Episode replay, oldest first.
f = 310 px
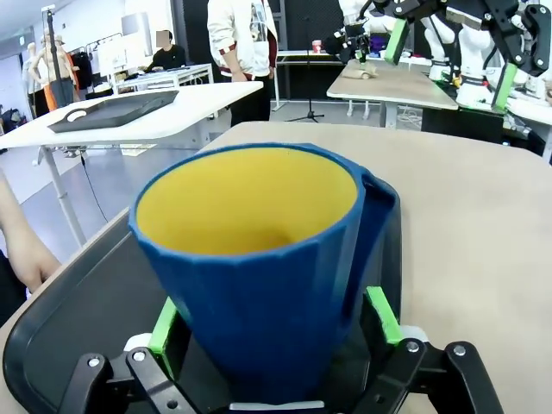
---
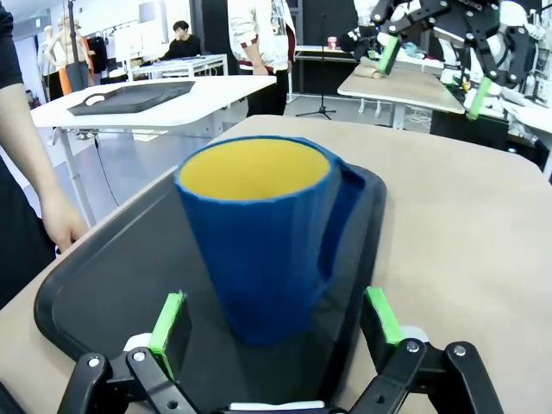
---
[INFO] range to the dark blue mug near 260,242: 14 centimetres
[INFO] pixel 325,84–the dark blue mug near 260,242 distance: 414 centimetres
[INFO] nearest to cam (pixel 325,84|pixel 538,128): pixel 538,128
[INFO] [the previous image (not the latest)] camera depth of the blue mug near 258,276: 8 centimetres
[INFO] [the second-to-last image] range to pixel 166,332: 10 centimetres
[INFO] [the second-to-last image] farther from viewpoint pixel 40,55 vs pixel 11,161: pixel 11,161
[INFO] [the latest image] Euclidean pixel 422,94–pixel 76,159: 316 centimetres
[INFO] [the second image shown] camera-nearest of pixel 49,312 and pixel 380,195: pixel 49,312
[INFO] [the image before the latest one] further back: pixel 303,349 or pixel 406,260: pixel 406,260
